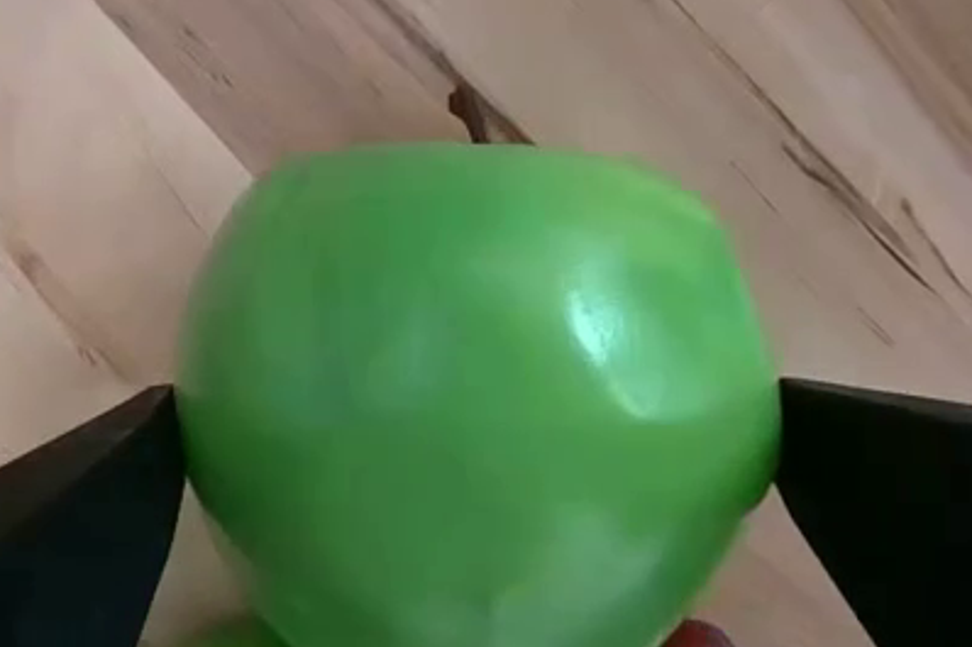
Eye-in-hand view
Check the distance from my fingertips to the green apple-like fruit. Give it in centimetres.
3.1 cm
